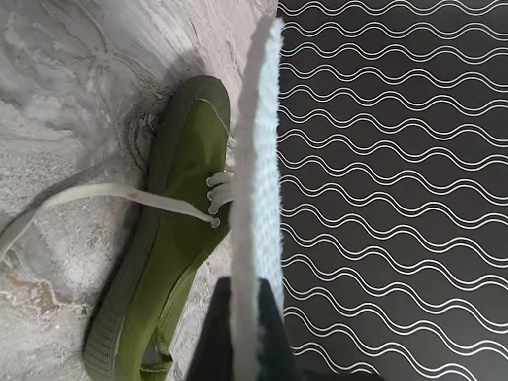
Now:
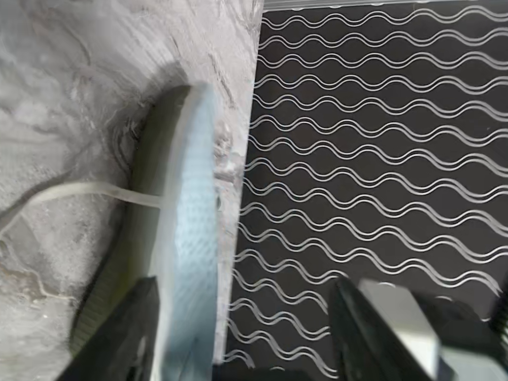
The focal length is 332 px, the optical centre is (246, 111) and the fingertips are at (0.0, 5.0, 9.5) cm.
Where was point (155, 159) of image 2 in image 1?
[172, 157]
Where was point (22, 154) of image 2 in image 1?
[34, 153]
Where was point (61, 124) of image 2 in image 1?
[75, 119]
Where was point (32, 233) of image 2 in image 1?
[44, 240]
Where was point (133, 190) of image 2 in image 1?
[150, 192]
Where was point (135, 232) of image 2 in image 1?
[150, 234]
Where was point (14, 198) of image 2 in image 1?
[25, 203]
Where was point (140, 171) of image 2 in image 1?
[156, 169]
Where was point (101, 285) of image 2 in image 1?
[115, 292]
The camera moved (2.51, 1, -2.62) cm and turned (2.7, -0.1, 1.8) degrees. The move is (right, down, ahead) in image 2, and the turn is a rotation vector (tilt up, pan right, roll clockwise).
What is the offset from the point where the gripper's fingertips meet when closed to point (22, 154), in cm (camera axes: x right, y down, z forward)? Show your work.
Same point in image 1: (34, 153)
Lens distortion: small
With the camera's turn undone = (34, 153) rotated by (-2.7, 0.1, -1.8) degrees = (35, 176)
Disparity in y = 176 - 154 = 22 px
Pixels from centre = 176 - 111 = 65 px
Depth = (focal length × move down - pixels from centre × move ahead) / disparity = (332 × 1 - 65 × (-2.62)) / 22 = (332 - (-170.3)) / 22 = 502.3 / 22 = 22.8 cm
Right of the camera ≈ -15.3 cm
Down from the camera ≈ 2.7 cm
From the fingertips = (right, down, depth) - fingertips = (-15.3, 2.7, 22.8) - (0.0, 5.0, 9.5) = (-15.3, -2.3, 13.3) cm
Would the fingertips close on that exact spot? no
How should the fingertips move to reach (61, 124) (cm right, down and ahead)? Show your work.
Same point in image 1: (75, 119)
Lens distortion: small
With the camera's turn undone = (75, 119) rotated by (-2.7, 0.1, -1.8) degrees = (76, 140)
Disparity in y = 140 - 124 = 16 px
Pixels from centre = 140 - 111 = 29 px
Depth = (focal length × move down - pixels from centre × move ahead) / disparity = (332 × 1 - 29 × (-2.62)) / 16 = (332 - (-75.98)) / 16 = 407.98 / 16 = 25.5 cm
Right of the camera = (x - centre x) × depth / focal length = (61 - 246) × 25.5 / 332 = -14.2 cm
Down from the camera = (y - centre y) × depth / focal length = (124 - 111) × 25.5 / 332 = 1.0 cm
From the fingertips = (right, down, depth) - fingertips = (-14.2, 1.0, 25.5) - (0.0, 5.0, 9.5) = (-14.2, -4.0, 16.0) cm
Would the fingertips close on that exact spot? no
